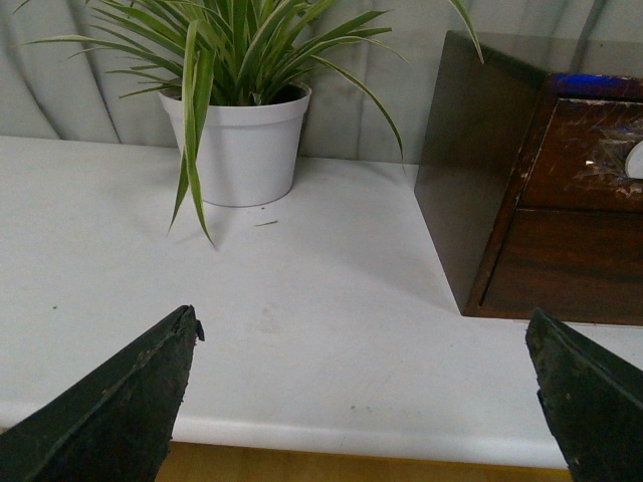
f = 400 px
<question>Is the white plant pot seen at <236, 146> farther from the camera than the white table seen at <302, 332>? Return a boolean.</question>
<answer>true</answer>
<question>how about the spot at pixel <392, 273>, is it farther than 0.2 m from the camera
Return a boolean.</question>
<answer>true</answer>
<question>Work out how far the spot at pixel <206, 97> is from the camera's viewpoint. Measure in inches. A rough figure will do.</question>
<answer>15 in</answer>
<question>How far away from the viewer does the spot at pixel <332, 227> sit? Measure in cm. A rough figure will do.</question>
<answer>49 cm</answer>
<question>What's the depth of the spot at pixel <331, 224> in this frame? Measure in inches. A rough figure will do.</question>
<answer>19 in</answer>
